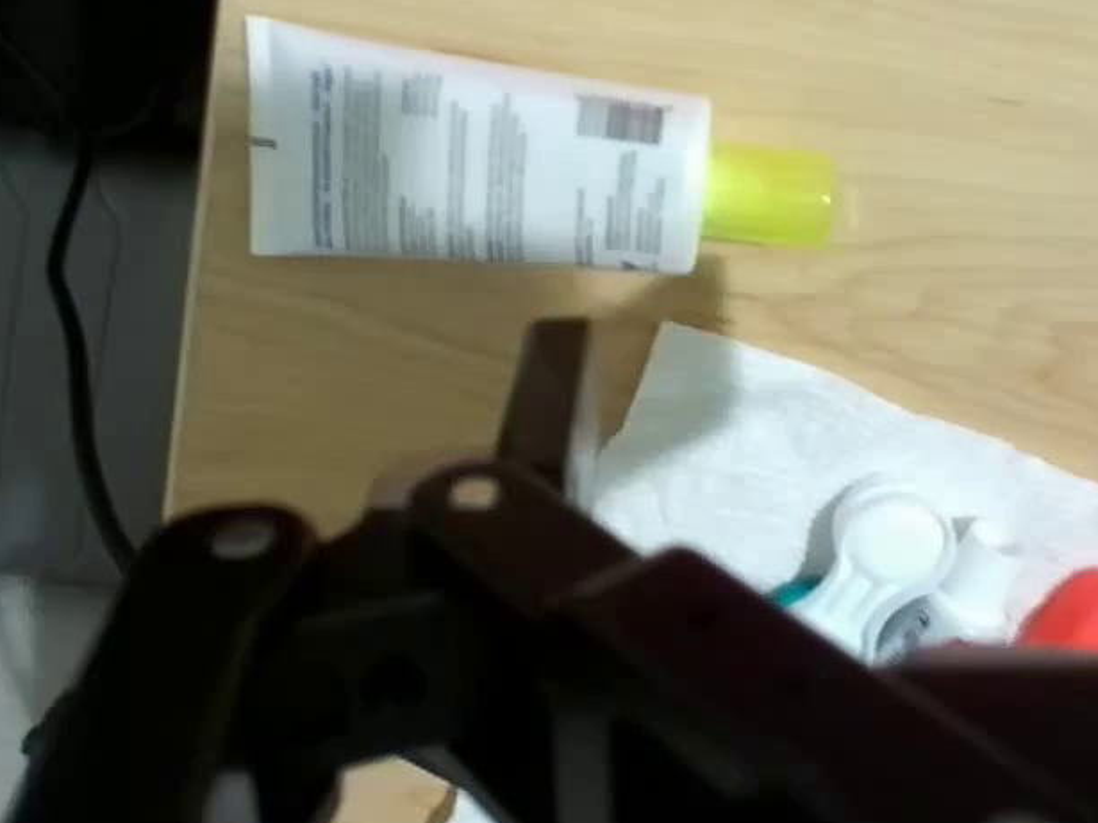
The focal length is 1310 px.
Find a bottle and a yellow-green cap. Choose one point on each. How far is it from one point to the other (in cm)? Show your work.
Bottle: at (427, 152), depth ≈ 27.5 cm
Yellow-green cap: at (768, 206), depth ≈ 28.1 cm
Difference in the image plane ≈ 7.3 cm
Depth difference = 28.1 - 27.5 = 0.6 cm
Straight-line distance = √(difference in the image plane² + depth difference²) = √(7.3² + 0.6²) = 7.3 cm
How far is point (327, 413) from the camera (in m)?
0.314
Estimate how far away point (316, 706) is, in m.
0.111
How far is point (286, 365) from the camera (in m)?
0.308
